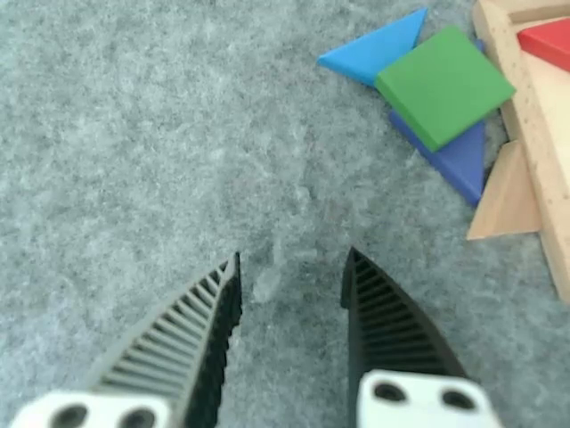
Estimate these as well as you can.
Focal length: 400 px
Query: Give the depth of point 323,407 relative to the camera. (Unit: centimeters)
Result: It's about 13.7 cm away.
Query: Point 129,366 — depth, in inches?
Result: The depth is 3.3 in.
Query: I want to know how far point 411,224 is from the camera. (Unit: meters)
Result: I'd say 0.149 m.
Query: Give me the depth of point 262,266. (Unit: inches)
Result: 5.8 in.
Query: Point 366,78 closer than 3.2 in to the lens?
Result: No
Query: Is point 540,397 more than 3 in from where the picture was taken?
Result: Yes
